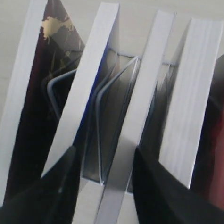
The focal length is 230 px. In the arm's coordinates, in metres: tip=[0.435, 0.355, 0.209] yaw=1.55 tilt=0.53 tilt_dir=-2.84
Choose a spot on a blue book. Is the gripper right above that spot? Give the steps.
Blue book: at (87, 89)
Where the gripper would land: (109, 161)
Offset right in the image ≈ -0.015 m
Offset up in the image ≈ 0.040 m
Image right, in the arm's axes = (cos(yaw), sin(yaw)) = (cos(1.55), sin(1.55)) = (0.021, 1.000)
Image up, in the arm's axes = (-sin(yaw), cos(yaw)) = (-1.000, 0.021)
Move = offset right × image right + offset up × image up = -0.015 × (0.021, 1.000) + 0.040 × (-1.000, 0.021) = (-0.040, -0.014) m
Goal = tip + move = (0.435, 0.355) + (-0.040, -0.014) = (0.395, 0.341) m
Length of the move = √((-0.040)² + (-0.014)²) = 0.042 m
Lined up (within 0.02 m)? 0.042 ≥ 0.02, so no
